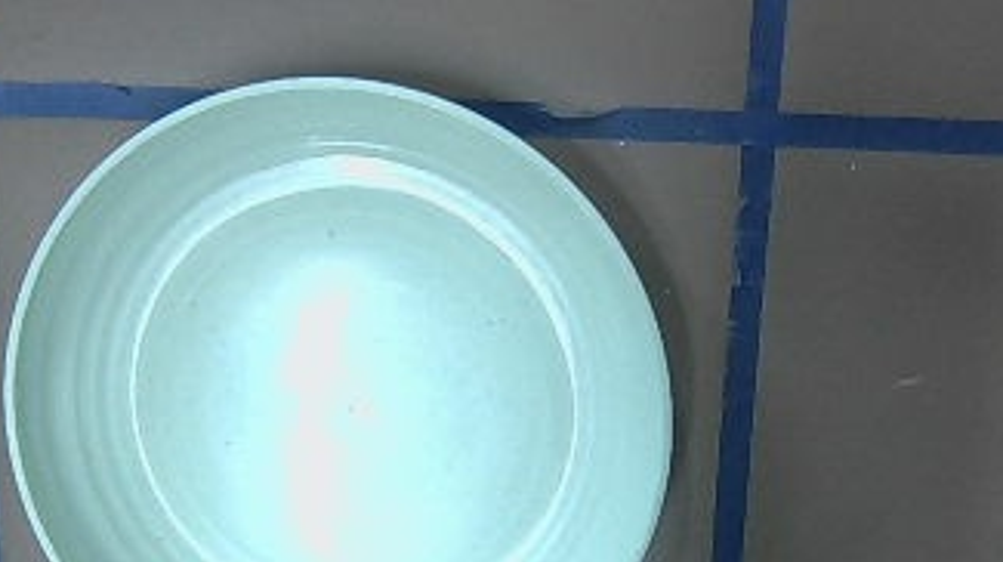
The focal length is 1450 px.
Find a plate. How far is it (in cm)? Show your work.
Position in the image: (337, 381)
Opposite edges: (7, 406), (668, 406)
Size in the image = 668 - 7 = 661 px
Real size ~ 19.2 cm
Distance = focal length * real size / size in the image = 1450 * 19.2 / 661 = 42.1 cm
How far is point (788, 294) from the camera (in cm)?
43.2
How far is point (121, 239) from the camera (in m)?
0.417
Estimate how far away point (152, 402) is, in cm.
43.7
